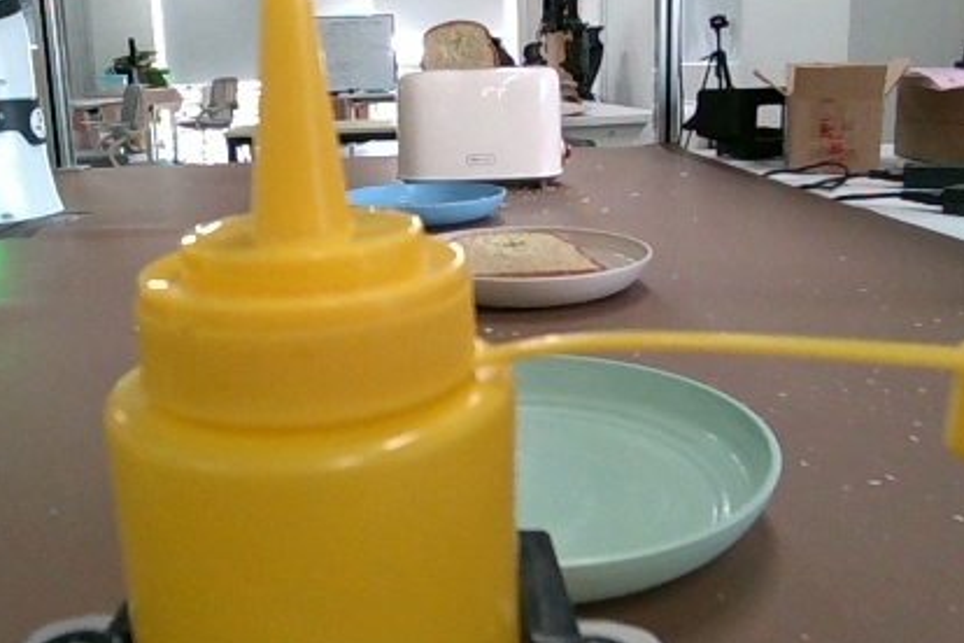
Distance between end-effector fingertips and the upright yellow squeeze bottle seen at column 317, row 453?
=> I'd put it at 8.5 centimetres.
